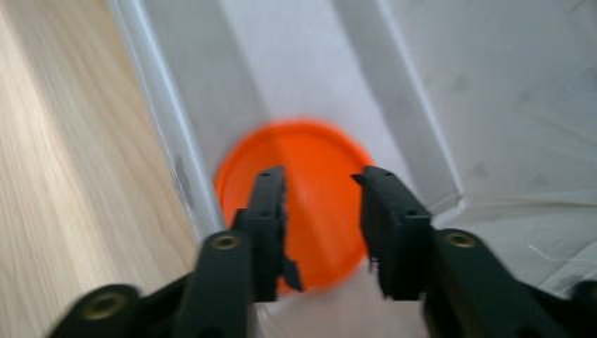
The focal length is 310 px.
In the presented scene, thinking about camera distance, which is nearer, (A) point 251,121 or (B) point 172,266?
(B) point 172,266

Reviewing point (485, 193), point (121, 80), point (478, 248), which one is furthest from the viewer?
point (485, 193)

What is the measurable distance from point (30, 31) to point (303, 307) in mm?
341

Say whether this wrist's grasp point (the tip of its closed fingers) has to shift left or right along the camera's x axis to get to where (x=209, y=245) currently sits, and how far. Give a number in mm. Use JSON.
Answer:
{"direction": "left", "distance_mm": 28}

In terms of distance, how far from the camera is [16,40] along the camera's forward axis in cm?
25.6

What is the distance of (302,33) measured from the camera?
32.8cm

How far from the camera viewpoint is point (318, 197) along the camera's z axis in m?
0.300

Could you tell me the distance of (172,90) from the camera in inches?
3.60

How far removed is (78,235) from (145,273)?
0.062 m

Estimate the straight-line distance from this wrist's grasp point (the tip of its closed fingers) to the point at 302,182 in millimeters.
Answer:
186

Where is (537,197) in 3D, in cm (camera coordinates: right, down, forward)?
(21.6, 2.5, 27.2)

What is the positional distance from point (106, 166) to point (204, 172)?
220 millimetres

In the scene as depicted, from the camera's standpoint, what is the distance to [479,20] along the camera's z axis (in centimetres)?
27.2

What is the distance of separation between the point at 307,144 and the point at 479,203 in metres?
0.199

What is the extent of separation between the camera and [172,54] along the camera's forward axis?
0.288m

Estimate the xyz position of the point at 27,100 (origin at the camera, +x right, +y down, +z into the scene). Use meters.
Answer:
(-0.224, -0.057, 0.251)

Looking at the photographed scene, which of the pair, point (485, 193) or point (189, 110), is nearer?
point (189, 110)

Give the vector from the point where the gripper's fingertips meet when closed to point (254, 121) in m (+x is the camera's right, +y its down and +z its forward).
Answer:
(-0.051, -0.055, 0.187)

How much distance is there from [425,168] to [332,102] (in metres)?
0.129

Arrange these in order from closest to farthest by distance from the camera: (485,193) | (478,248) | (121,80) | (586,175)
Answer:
1. (478,248)
2. (586,175)
3. (121,80)
4. (485,193)

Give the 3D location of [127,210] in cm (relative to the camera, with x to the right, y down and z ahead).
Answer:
(-14.5, 3.5, 25.9)

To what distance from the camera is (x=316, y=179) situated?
302 millimetres

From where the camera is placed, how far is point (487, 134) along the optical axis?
0.989 feet

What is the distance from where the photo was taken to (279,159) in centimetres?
29.5

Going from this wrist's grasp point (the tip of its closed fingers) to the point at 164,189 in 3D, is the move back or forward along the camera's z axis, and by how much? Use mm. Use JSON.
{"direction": "forward", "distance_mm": 156}

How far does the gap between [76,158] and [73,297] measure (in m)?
0.112

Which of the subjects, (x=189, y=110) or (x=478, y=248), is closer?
(x=478, y=248)
